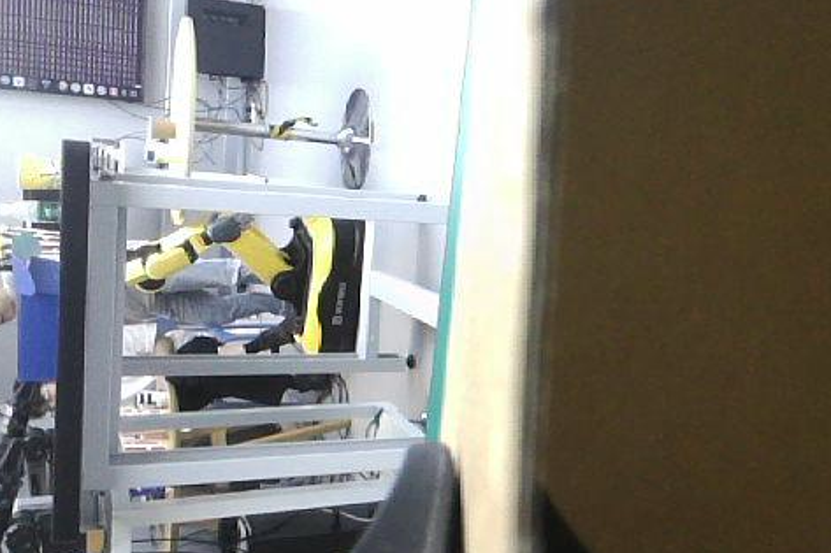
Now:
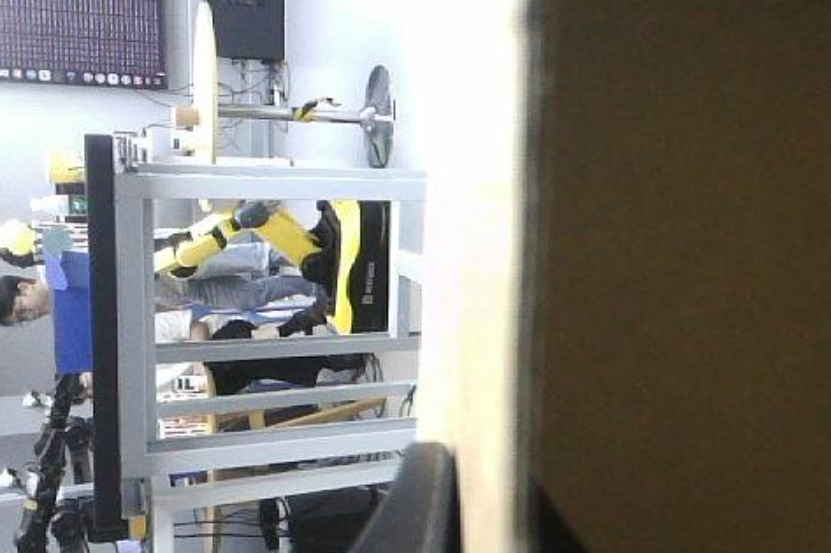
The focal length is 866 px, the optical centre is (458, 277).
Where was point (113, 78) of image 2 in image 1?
[88, 88]
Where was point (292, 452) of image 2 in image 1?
[256, 469]
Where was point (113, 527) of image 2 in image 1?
[70, 541]
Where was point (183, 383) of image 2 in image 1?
[145, 398]
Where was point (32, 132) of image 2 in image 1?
[3, 138]
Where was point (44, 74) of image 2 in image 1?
[18, 81]
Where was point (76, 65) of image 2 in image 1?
[51, 73]
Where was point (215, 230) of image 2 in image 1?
[186, 244]
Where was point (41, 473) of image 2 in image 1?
out of view
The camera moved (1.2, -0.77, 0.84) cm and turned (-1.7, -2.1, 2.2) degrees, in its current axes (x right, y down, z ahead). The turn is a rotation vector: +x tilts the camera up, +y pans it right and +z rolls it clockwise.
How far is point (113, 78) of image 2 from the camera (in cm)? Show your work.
Match in image 1: (88, 88)
Lens distortion: small
Without the rotation = (88, 88) rotated by (1.7, 2.1, -2.2) degrees = (115, 78)
Disparity in x = 115 - 113 = 2 px, too small to triangulate
Depth ~ 540.7 cm
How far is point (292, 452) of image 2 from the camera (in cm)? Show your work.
Match in image 1: (256, 469)
Lens distortion: small
Without the rotation = (256, 469) rotated by (1.7, 2.1, -2.2) degrees = (297, 448)
Disparity in x = 297 - 292 = 5 px, too small to triangulate
Depth ~ 204.7 cm
